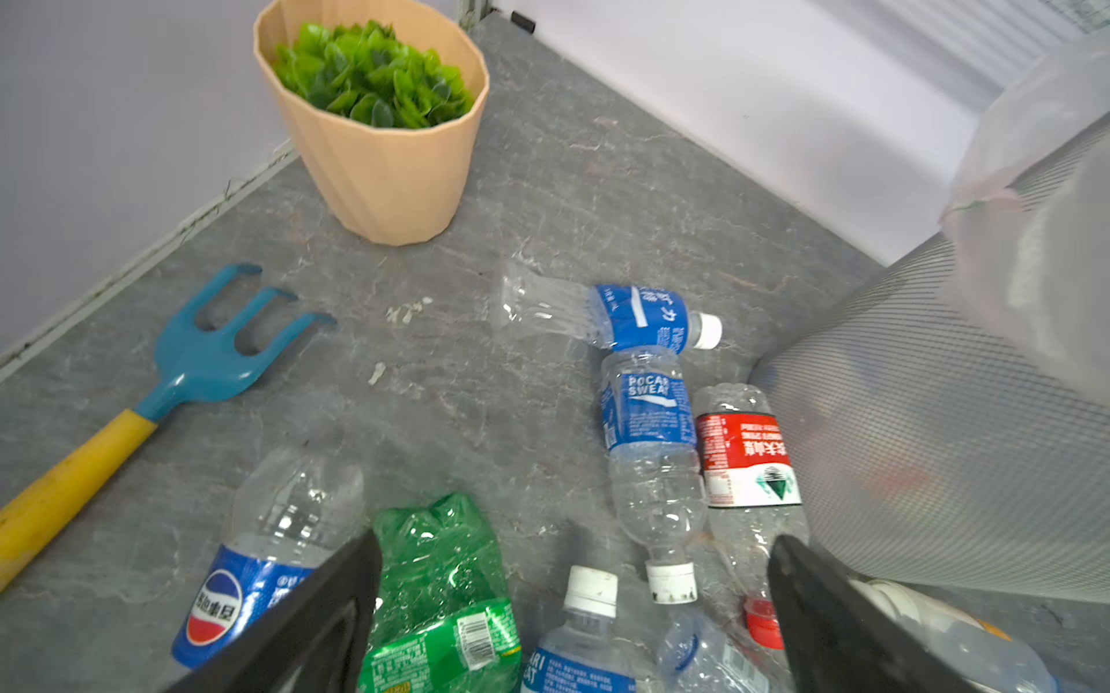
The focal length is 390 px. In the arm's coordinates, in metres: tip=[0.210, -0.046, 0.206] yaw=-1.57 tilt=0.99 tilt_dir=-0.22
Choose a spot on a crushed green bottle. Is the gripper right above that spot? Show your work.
Crushed green bottle: at (441, 558)
Going straight down, the gripper lands at: (468, 564)
Offset right in the picture ≈ -0.016 m
Offset up in the picture ≈ 0.003 m
Picture right, in the arm's axes = (cos(yaw), sin(yaw)) = (cos(-1.57), sin(-1.57)) = (0.001, -1.000)
Picture up, in the arm's axes = (-sin(yaw), cos(yaw)) = (1.000, 0.001)
Move = offset right × picture right + offset up × picture up = -0.016 × (0.001, -1.000) + 0.003 × (1.000, 0.001) = (0.003, 0.016) m
New position = tip + move = (0.210, -0.046) + (0.003, 0.016) = (0.213, -0.030) m
Length of the move = √(0.003² + 0.016²) = 0.016 m
Lined up (within 0.02 m)? 0.016 < 0.02, so yes
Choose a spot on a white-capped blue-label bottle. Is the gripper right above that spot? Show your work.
White-capped blue-label bottle: at (585, 654)
Going straight down, the gripper lands at: (468, 564)
Offset right in the picture ≈ 0.067 m
Offset up in the picture ≈ -0.042 m
Picture right, in the arm's axes = (cos(yaw), sin(yaw)) = (cos(-1.57), sin(-1.57)) = (0.001, -1.000)
Picture up, in the arm's axes = (-sin(yaw), cos(yaw)) = (1.000, 0.001)
Move = offset right × picture right + offset up × picture up = 0.067 × (0.001, -1.000) + (-0.042) × (1.000, 0.001) = (-0.042, -0.067) m
New position = tip + move = (0.210, -0.046) + (-0.042, -0.067) = (0.168, -0.113) m
Length of the move = √((-0.042)² + (-0.067)²) = 0.079 m
Lined up (within 0.02 m)? 0.079 ≥ 0.02, so no
